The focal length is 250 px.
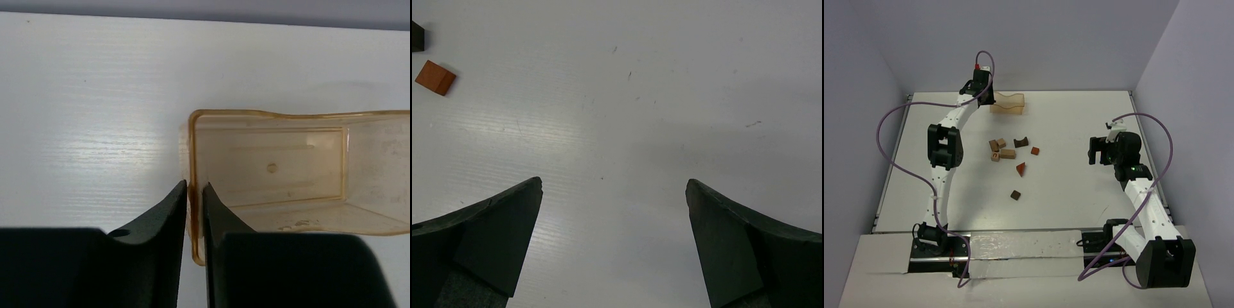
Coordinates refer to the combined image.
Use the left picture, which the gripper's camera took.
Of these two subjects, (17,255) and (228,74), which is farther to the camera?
(228,74)

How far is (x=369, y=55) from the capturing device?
21.7 cm

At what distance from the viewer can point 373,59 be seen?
0.714 ft

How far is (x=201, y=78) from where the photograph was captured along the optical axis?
20.4 centimetres

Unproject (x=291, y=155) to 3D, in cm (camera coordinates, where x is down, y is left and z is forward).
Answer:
(-0.1, -7.4, 21.3)

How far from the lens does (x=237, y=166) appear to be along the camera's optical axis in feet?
0.680

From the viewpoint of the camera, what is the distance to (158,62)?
0.200m

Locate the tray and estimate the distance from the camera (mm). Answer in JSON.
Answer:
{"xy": [191, 147], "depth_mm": 202}

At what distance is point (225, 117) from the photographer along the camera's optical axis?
0.665ft

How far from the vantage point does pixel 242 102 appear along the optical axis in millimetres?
209

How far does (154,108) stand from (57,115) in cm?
7.6

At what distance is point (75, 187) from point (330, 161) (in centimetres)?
21.5

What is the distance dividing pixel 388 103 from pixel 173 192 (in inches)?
8.48

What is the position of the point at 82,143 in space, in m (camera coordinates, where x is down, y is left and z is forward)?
(-0.010, 0.096, 0.198)

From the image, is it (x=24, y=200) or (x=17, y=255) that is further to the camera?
(x=24, y=200)

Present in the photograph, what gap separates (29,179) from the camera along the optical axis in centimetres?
19.6

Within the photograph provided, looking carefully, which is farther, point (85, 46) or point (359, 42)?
point (359, 42)

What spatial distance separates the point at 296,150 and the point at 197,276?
13.7 centimetres
